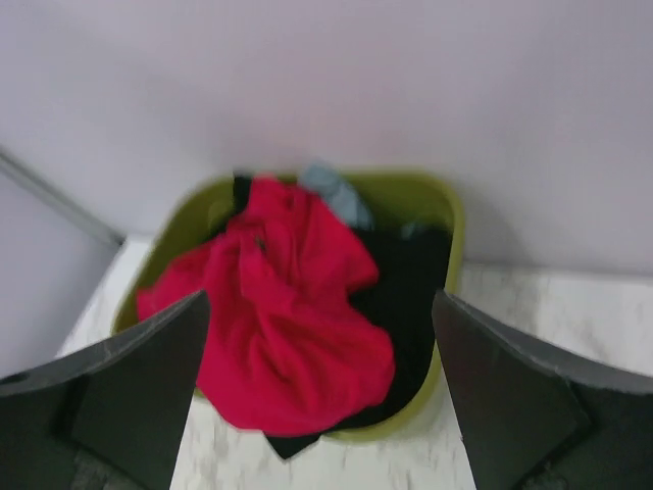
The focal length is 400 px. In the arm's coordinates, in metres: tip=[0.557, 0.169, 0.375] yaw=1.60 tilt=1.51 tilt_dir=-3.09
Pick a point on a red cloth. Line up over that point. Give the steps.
Red cloth: at (296, 361)
Where the gripper would land: (413, 420)
Error right in the image ≈ -0.072 m
Error up in the image ≈ 0.036 m
Image right, in the arm's axes = (cos(yaw), sin(yaw)) = (cos(1.60), sin(1.60)) = (-0.029, 1.000)
Image up, in the arm's axes = (-sin(yaw), cos(yaw)) = (-1.000, -0.029)
Move = error right · image right + error up · image up = -0.072 · (-0.029, 1.000) + 0.036 · (-1.000, -0.029) = (-0.034, -0.073) m
Goal = tip + move = (0.557, 0.169) + (-0.034, -0.073) = (0.523, 0.096) m
Length of the move = √((-0.034)² + (-0.073)²) = 0.081 m
Lined up to begin with (within 0.02 m)? 0.081 ≥ 0.02, so no
